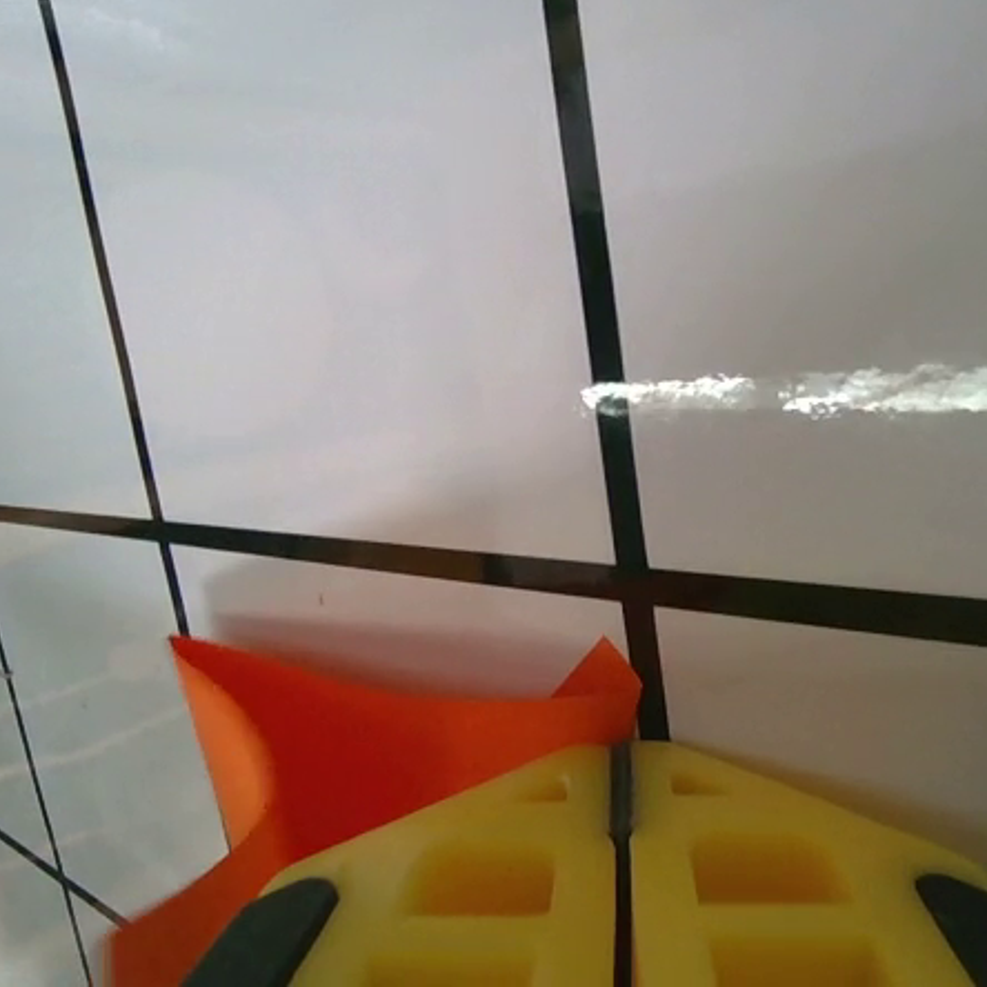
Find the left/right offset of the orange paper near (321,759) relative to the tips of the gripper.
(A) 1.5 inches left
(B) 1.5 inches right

A

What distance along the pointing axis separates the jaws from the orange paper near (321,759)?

0.7 inches.

